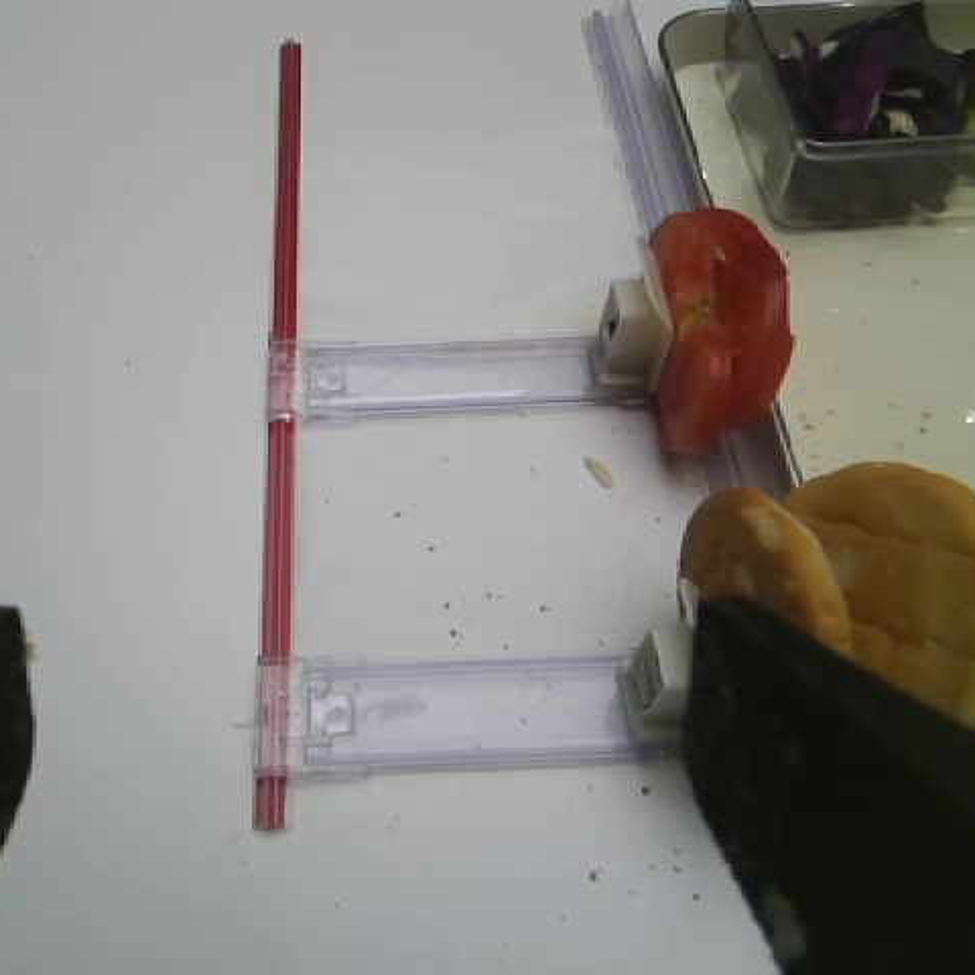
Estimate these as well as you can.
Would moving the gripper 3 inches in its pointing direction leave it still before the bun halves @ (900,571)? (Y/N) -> Y
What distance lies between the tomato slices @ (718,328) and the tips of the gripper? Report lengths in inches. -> approximately 10.5 inches
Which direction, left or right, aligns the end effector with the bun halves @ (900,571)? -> right
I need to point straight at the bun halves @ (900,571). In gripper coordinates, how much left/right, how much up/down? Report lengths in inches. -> right 5.7 inches, down 2.3 inches
